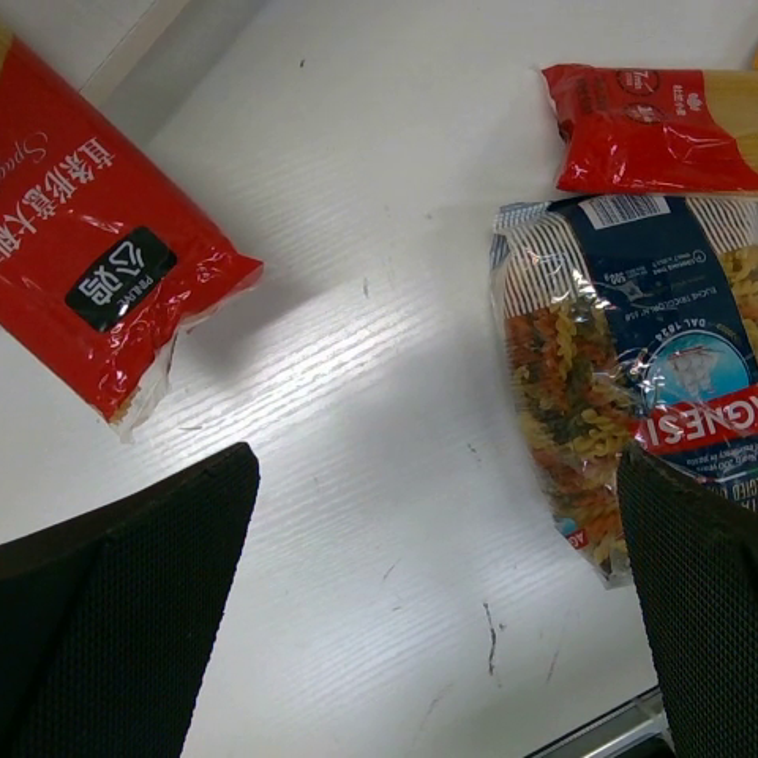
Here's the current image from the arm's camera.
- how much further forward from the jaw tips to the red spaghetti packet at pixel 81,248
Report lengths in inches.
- approx. 3.8 in
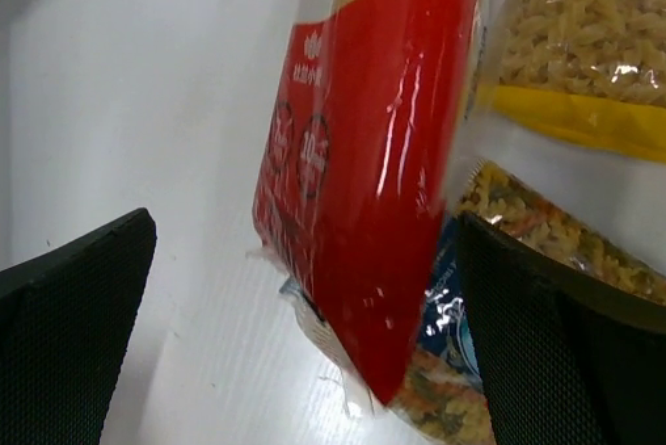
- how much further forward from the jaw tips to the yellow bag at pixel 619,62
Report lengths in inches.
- approx. 4.2 in
